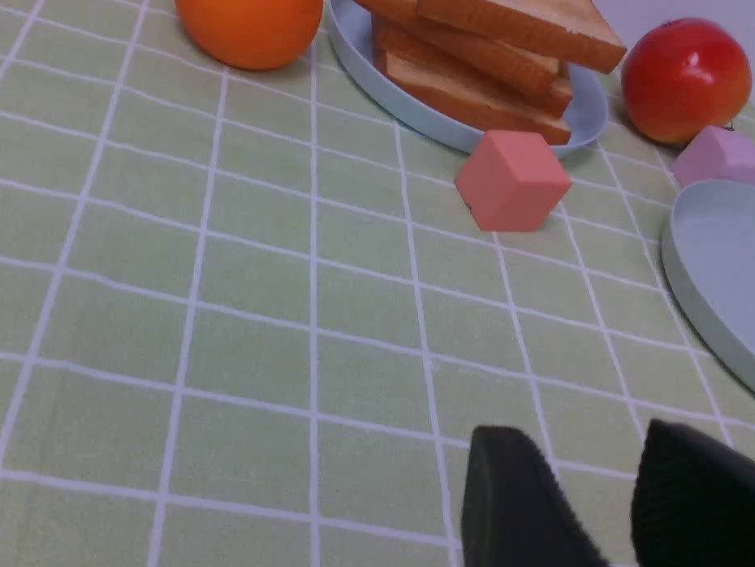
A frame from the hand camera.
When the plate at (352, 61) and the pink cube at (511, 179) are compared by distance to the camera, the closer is the pink cube.
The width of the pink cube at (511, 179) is 4.7 centimetres.
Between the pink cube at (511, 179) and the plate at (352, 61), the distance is 11.7 centimetres.
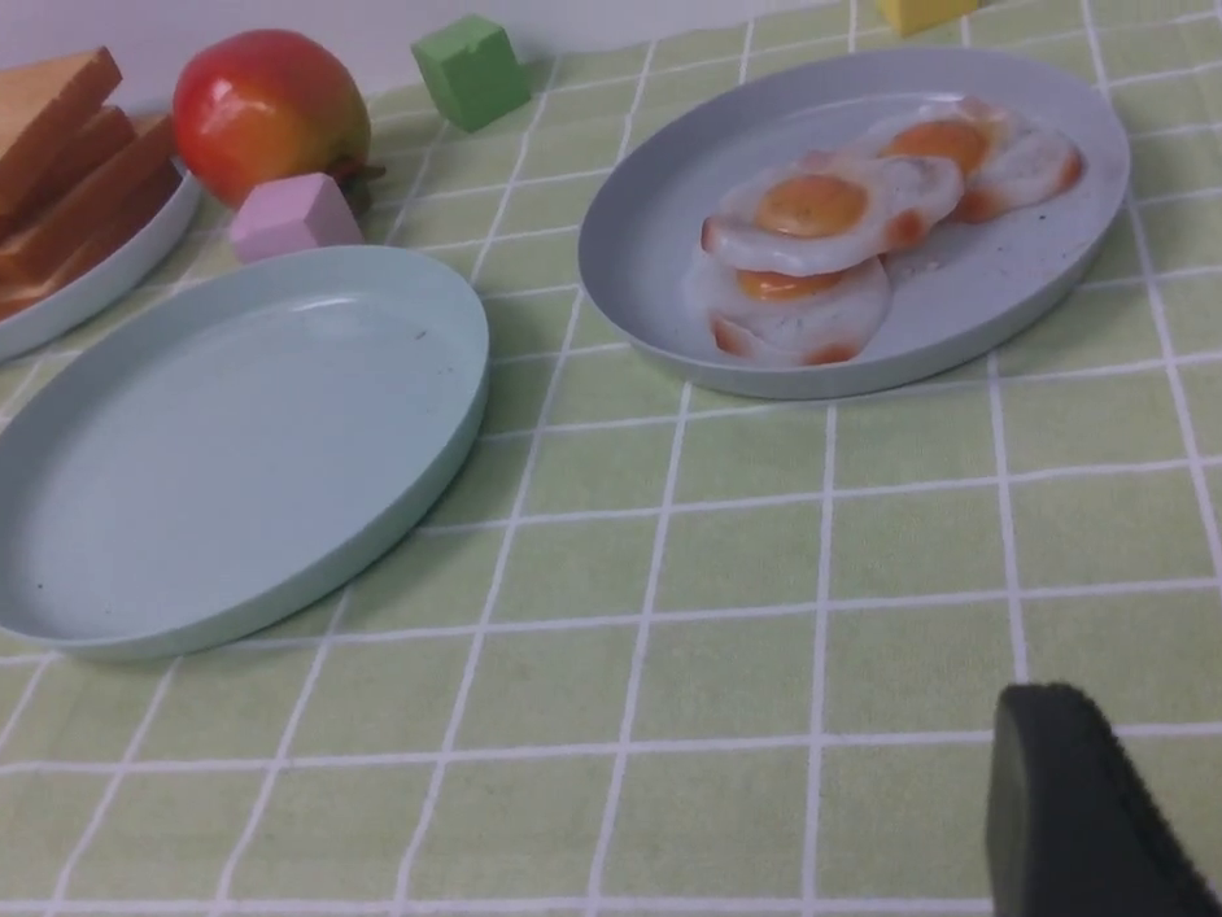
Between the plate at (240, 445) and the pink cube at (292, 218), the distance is 9.6 centimetres.
